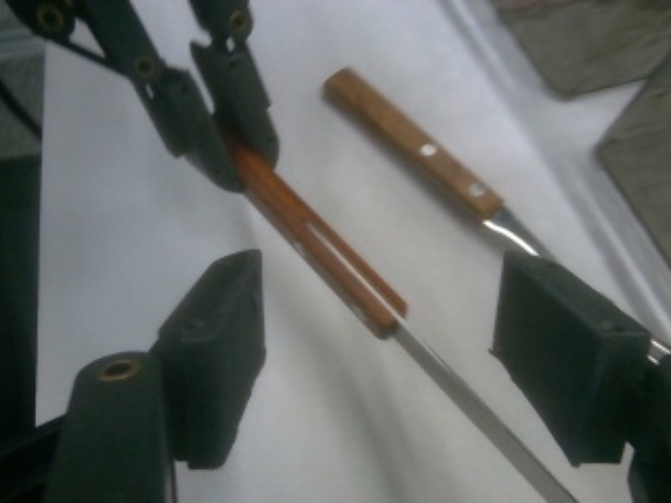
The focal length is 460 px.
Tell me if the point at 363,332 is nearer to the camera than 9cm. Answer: no
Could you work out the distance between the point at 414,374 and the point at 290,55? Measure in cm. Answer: 16.5cm
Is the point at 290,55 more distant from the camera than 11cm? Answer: yes
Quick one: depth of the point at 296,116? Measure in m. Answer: 0.211m
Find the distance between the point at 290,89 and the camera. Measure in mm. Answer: 219mm
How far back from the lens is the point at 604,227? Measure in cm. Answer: 19.1cm
